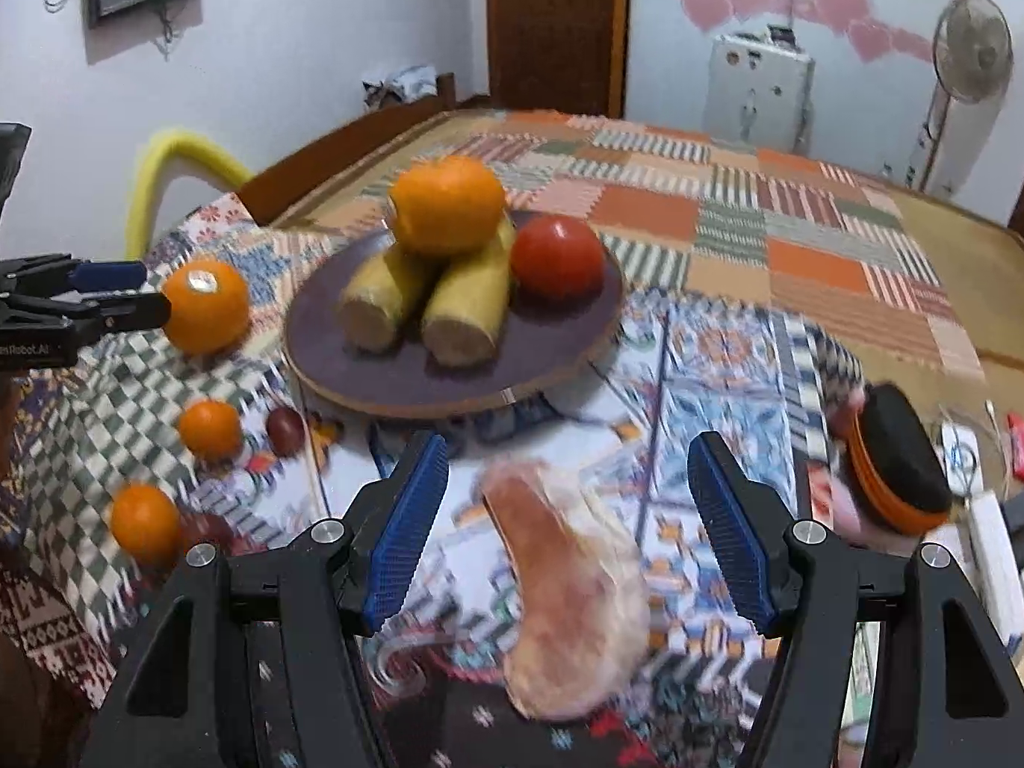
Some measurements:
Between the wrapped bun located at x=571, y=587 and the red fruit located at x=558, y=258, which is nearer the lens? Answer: wrapped bun
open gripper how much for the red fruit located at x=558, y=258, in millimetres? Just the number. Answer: 51
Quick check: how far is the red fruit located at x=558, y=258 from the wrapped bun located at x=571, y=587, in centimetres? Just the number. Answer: 15.9
